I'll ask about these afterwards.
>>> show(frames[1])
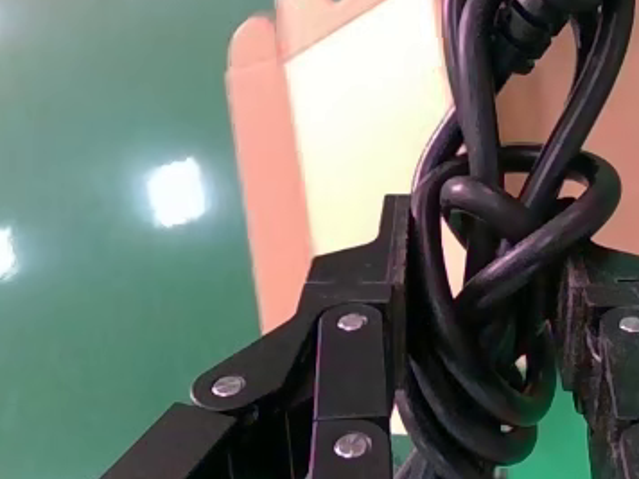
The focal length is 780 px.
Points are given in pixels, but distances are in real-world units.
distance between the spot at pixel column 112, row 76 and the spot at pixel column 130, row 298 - 19.3 centimeters
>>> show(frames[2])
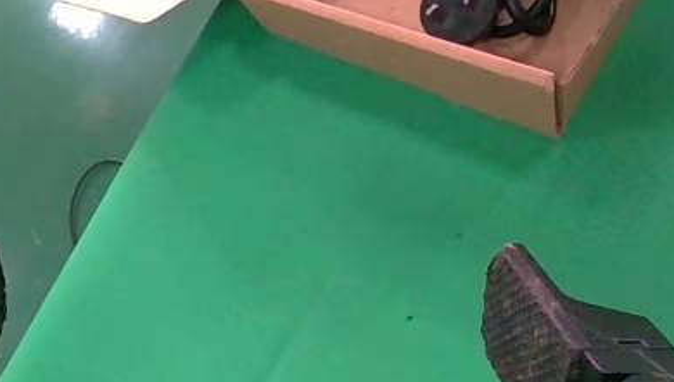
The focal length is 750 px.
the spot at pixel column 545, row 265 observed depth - 36.5 centimeters
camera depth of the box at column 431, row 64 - 37.1 centimeters
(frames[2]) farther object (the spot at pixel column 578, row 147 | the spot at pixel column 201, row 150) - the spot at pixel column 201, row 150
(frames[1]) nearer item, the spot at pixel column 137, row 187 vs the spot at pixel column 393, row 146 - the spot at pixel column 393, row 146
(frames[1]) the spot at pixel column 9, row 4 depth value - 79.1 centimeters
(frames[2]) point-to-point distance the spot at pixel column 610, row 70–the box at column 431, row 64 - 8.4 centimeters
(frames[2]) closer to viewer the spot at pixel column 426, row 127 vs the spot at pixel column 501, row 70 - the spot at pixel column 501, row 70
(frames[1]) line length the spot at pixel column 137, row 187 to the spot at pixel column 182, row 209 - 5.6 centimeters
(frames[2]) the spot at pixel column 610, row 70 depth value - 38.4 centimeters
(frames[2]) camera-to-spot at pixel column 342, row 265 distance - 39.1 centimeters
